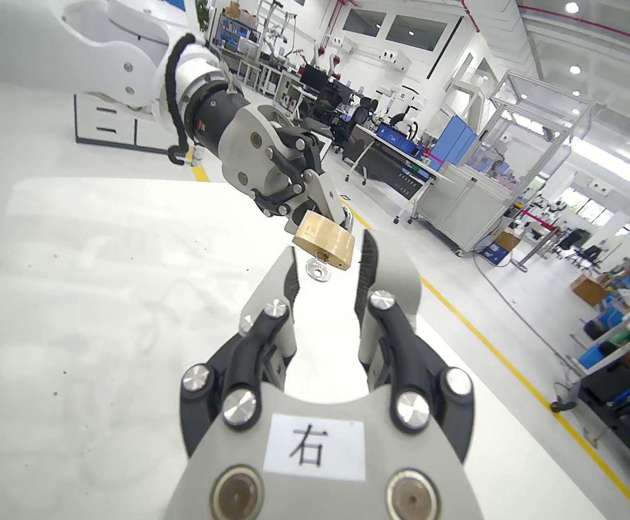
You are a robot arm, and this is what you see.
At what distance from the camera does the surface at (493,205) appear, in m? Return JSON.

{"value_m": 2.662}

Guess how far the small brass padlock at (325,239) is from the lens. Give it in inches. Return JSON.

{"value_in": 6.7}

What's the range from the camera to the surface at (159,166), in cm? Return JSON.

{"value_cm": 195.5}

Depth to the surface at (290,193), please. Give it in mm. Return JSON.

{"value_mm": 199}

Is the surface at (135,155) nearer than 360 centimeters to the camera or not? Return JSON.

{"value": true}

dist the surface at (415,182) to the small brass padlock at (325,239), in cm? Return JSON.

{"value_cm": 317.0}

